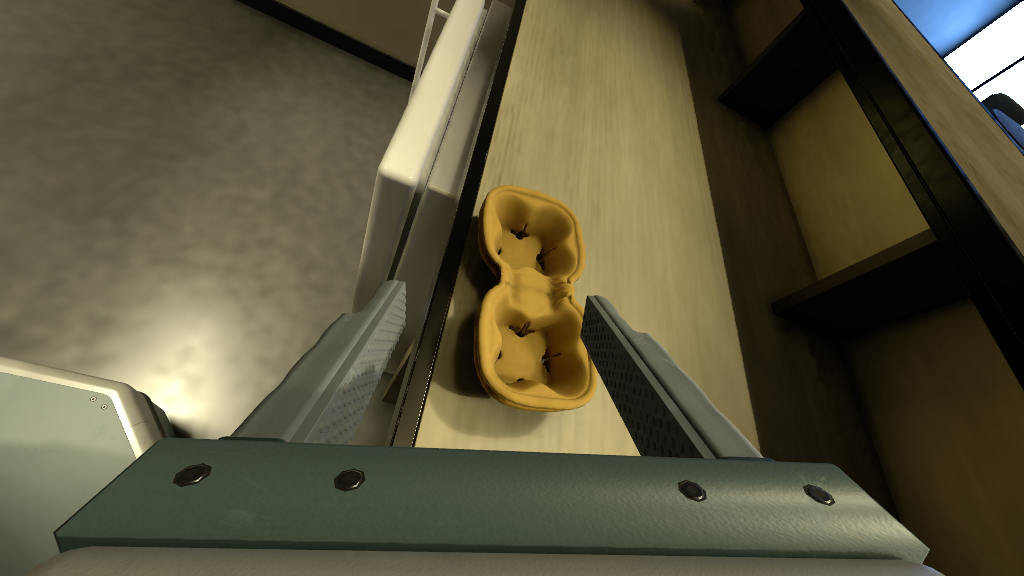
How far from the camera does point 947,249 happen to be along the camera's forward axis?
1.279 feet

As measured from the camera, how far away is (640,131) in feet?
2.096

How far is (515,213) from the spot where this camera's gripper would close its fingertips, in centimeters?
20.9

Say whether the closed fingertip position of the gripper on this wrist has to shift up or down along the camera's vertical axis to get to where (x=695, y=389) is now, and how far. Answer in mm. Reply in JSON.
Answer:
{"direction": "down", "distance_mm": 20}

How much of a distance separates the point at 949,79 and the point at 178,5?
2.234m

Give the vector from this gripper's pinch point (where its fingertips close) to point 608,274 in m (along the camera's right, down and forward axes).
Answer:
(0.118, -0.027, 0.251)

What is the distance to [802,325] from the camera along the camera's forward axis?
0.564m

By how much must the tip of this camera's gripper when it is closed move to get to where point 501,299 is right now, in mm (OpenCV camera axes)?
(0, -2, 123)

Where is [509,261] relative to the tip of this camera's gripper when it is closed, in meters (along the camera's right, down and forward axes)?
(0.006, -0.037, 0.187)

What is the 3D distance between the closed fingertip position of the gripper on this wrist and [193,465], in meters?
0.150

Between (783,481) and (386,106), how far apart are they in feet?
6.144

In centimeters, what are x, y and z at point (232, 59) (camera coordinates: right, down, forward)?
(-101.8, -83.2, 147.4)

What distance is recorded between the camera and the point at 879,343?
540 mm

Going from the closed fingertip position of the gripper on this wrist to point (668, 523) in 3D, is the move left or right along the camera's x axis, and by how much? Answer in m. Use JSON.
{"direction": "right", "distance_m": 0.033}

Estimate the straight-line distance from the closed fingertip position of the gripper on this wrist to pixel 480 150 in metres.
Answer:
0.313

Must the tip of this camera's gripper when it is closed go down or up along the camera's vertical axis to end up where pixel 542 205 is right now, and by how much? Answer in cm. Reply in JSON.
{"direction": "up", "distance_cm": 9.3}

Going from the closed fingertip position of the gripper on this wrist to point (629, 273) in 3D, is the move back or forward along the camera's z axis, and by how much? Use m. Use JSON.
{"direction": "forward", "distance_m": 0.266}

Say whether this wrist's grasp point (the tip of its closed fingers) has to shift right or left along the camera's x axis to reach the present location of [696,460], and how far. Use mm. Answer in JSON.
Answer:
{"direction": "right", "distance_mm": 44}

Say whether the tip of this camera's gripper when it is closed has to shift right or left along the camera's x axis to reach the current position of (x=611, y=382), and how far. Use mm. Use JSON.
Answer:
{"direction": "right", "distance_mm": 48}
